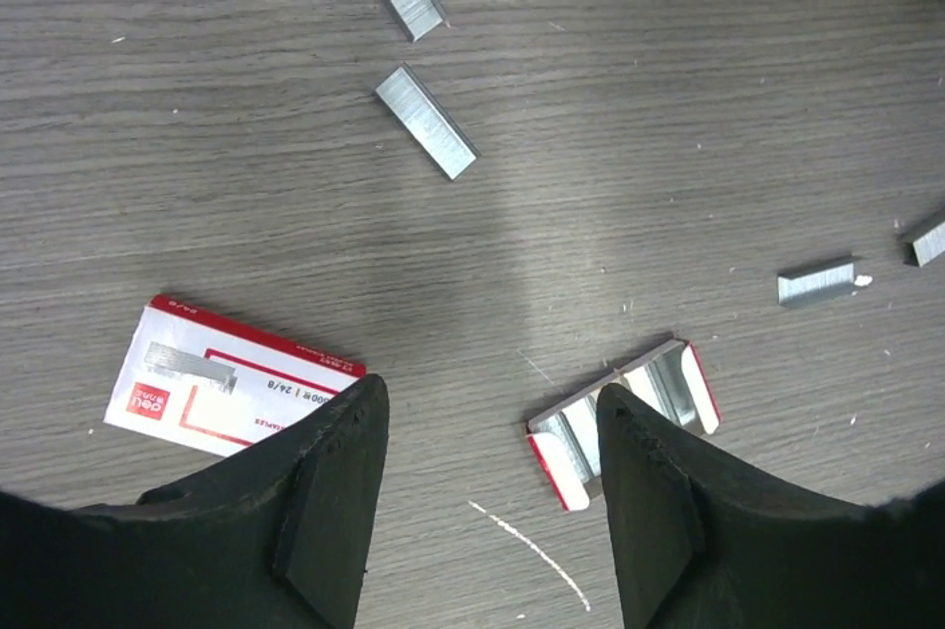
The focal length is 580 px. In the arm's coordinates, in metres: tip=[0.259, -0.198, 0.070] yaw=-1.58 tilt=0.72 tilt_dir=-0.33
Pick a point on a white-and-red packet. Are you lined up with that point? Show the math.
White-and-red packet: at (220, 382)
Where the gripper would land if lowered vertically: (447, 344)
Error right in the picture ≈ -0.072 m
Error up in the picture ≈ -0.005 m
Picture right, in the arm's axes = (cos(yaw), sin(yaw)) = (cos(-1.58), sin(-1.58)) = (-0.009, -1.000)
Picture up, in the arm's axes = (-sin(yaw), cos(yaw)) = (1.000, -0.009)
Move = error right · picture right + error up · picture up = -0.072 · (-0.009, -1.000) + (-0.005) · (1.000, -0.009) = (-0.004, 0.072) m
New position = tip + move = (0.259, -0.198) + (-0.004, 0.072) = (0.255, -0.126) m
Length of the move = √((-0.004)² + 0.072²) = 0.072 m
Lined up (within 0.02 m)? 0.072 ≥ 0.02, so no
